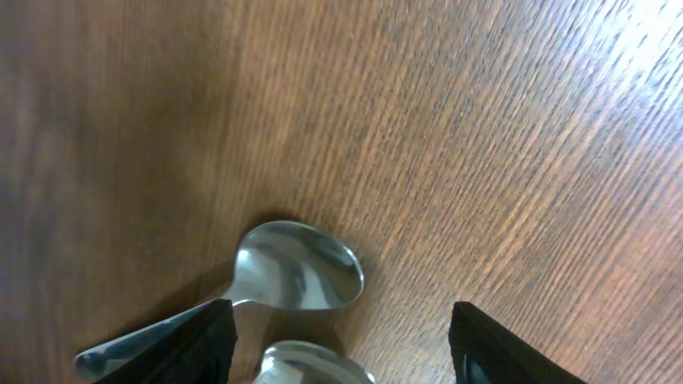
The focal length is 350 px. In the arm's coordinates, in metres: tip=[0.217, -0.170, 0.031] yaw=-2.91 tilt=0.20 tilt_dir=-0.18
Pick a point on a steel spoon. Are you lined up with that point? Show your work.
Steel spoon: pixel (297, 267)
Where the gripper would land: (358, 244)
Offset right in the image ~ -0.024 m
Offset up in the image ~ -0.012 m
Image right, in the arm's axes = (cos(yaw), sin(yaw)) = (cos(-2.91), sin(-2.91)) = (-0.973, -0.230)
Image up, in the arm's axes = (-sin(yaw), cos(yaw)) = (0.230, -0.973)
Move = offset right * image right + offset up * image up = -0.024 * (-0.973, -0.230) + (-0.012) * (0.230, -0.973) = (0.021, 0.017) m
Target = tip + move = (0.217, -0.170) + (0.021, 0.017) = (0.238, -0.153) m
Distance to move = sqrt(0.021**2 + 0.017**2) = 0.027 m
Lined up (within 0.02 m)? 0.027 >= 0.02, so no
